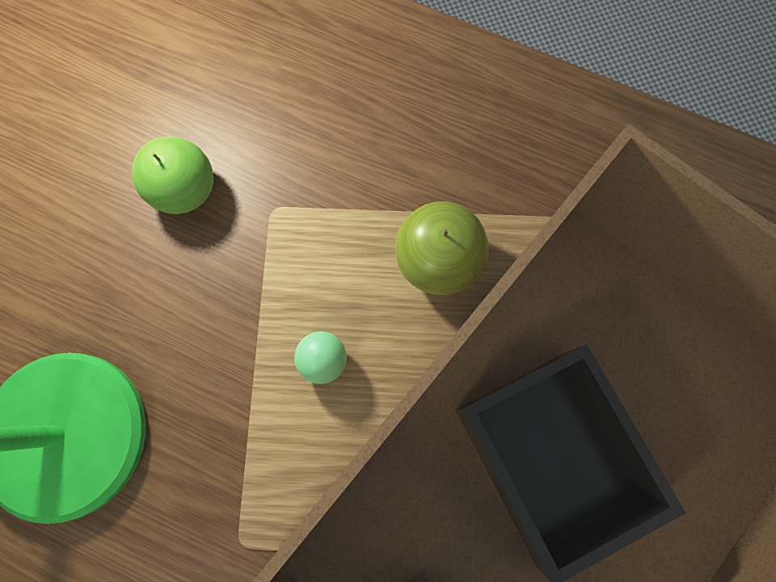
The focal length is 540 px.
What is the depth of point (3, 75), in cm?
49.9
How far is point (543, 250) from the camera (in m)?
0.449
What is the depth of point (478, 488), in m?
0.409
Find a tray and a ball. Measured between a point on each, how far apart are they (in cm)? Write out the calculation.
Tray: at (569, 464), depth ≈ 40.9 cm
Ball: at (320, 357), depth ≈ 39.6 cm
Offset in the image plane ≈ 20.4 cm
Depth offset = 40.9 − 39.6 = 1.3 cm
Distance = √(offset in the image plane² + depth offset²) = √(20.4² + 1.3²) = 20.4 cm
